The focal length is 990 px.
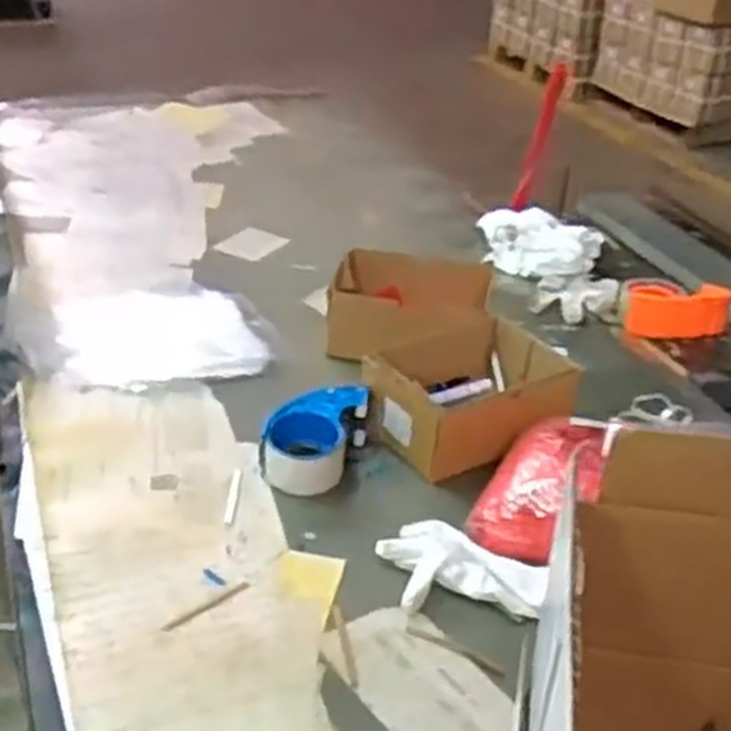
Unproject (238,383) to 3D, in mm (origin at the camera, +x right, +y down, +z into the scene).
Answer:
(-157, 24, 1218)

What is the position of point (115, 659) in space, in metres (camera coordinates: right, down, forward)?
(-0.211, 0.246, 0.799)

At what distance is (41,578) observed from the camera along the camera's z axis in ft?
2.871

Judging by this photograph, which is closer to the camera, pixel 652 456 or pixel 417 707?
pixel 652 456

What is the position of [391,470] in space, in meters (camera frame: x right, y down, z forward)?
(0.028, 0.114, 1.059)

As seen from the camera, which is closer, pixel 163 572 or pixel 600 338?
pixel 163 572

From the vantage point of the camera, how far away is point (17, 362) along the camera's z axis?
1.170 meters

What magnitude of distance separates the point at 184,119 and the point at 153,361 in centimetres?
91.5

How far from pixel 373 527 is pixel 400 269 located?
0.469m

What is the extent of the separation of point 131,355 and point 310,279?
1.139ft

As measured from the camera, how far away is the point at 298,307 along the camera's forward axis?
54.86 inches

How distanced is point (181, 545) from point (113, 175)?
96.0 cm

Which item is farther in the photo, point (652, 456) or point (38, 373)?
point (38, 373)

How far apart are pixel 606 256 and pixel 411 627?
2.882ft

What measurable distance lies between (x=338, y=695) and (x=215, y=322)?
0.626m

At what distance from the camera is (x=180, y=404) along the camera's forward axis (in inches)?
45.67

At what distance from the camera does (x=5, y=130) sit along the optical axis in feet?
6.263

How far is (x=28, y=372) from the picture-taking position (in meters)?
1.161

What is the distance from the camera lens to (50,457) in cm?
101.0

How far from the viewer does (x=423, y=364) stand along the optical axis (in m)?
1.208

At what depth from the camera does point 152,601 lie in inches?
33.69

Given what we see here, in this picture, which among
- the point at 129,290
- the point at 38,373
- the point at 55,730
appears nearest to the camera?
the point at 55,730

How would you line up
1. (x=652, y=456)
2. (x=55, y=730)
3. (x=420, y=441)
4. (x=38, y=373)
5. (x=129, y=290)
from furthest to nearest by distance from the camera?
(x=129, y=290) > (x=38, y=373) > (x=420, y=441) > (x=55, y=730) > (x=652, y=456)
